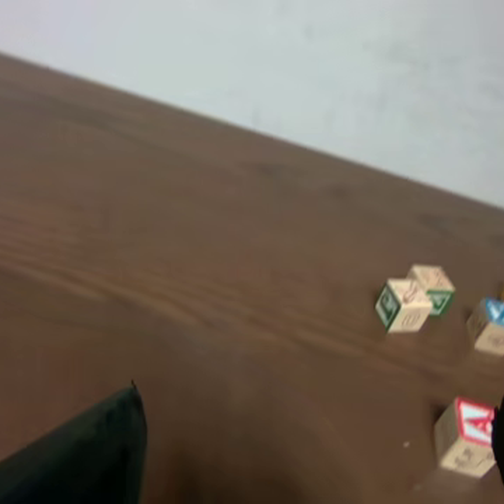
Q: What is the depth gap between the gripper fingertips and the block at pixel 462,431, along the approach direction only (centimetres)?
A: roughly 11.9 centimetres
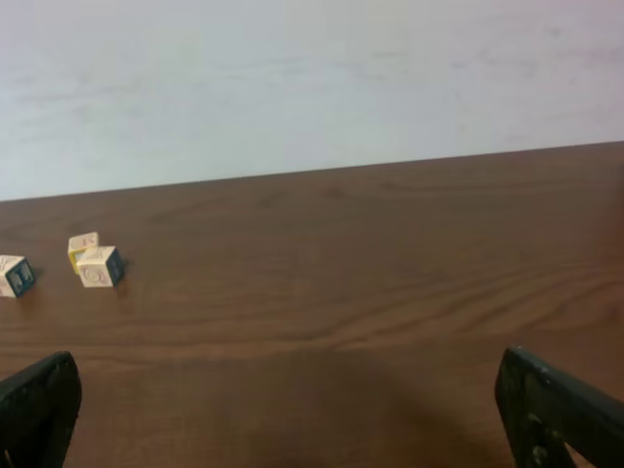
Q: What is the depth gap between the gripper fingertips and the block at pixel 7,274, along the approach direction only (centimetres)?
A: roughly 27.3 centimetres
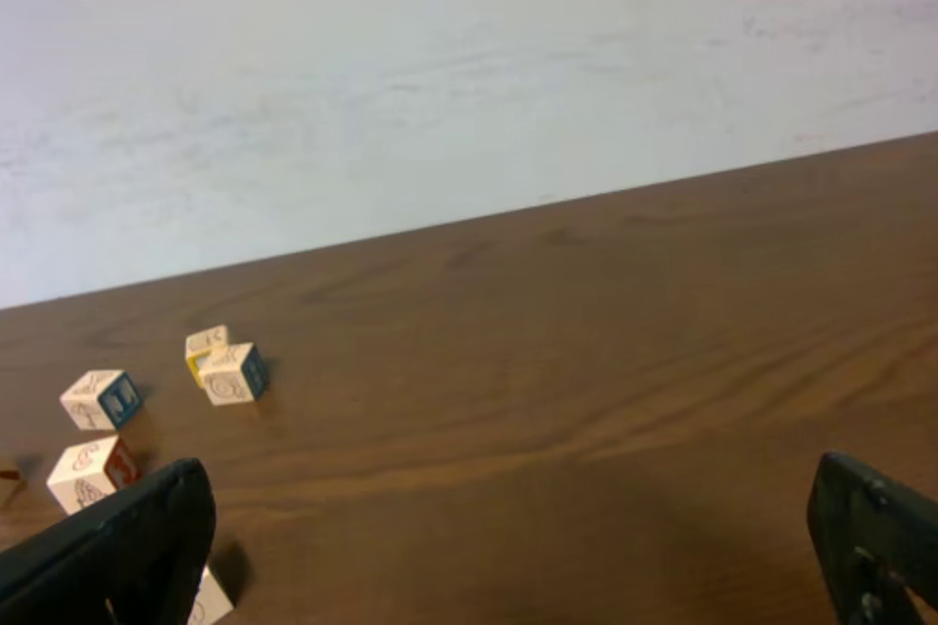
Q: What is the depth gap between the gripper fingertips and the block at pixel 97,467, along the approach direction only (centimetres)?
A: roughly 18.3 centimetres
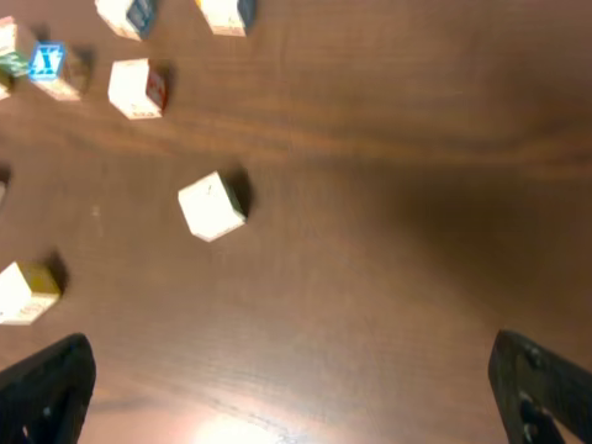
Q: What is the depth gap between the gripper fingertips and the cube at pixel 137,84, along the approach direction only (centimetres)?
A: roughly 23.5 centimetres
